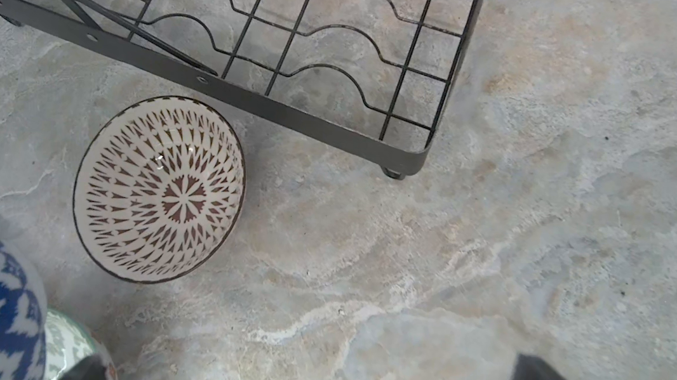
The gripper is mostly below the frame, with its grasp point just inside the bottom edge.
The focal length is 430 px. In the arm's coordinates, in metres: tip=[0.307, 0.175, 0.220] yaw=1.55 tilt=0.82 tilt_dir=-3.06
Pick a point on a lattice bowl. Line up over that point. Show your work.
Lattice bowl: pixel (159, 193)
Where the gripper would land: (342, 325)
Error right in the picture: about -0.132 m
Error up in the picture: about 0.086 m
Picture right, in the arm's axes = (cos(yaw), sin(yaw)) = (cos(1.55), sin(1.55)) = (0.021, 1.000)
Picture up, in the arm's axes = (-sin(yaw), cos(yaw)) = (-1.000, 0.021)
Move = error right * picture right + error up * picture up = -0.132 * (0.021, 1.000) + 0.086 * (-1.000, 0.021) = (-0.089, -0.130) m
Goal = tip + move = (0.307, 0.175) + (-0.089, -0.130) = (0.218, 0.045) m
Distance to move = sqrt((-0.089)^2 + (-0.130)^2) = 0.158 m
Lined up before the move (within 0.02 m)? 0.158 >= 0.02, so no
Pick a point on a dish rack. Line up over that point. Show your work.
Dish rack: pixel (307, 11)
Where the gripper would land: (342, 325)
Error right in the picture: about -0.021 m
Error up in the picture: about 0.227 m
Picture right, in the arm's axes = (cos(yaw), sin(yaw)) = (cos(1.55), sin(1.55)) = (0.021, 1.000)
Picture up, in the arm's axes = (-sin(yaw), cos(yaw)) = (-1.000, 0.021)
Move = error right * picture right + error up * picture up = -0.021 * (0.021, 1.000) + 0.227 * (-1.000, 0.021) = (-0.227, -0.016) m
Goal = tip + move = (0.307, 0.175) + (-0.227, -0.016) = (0.080, 0.159) m
Distance to move = sqrt((-0.227)^2 + (-0.016)^2) = 0.228 m
Lined up before the move (within 0.02 m)? 0.228 >= 0.02, so no
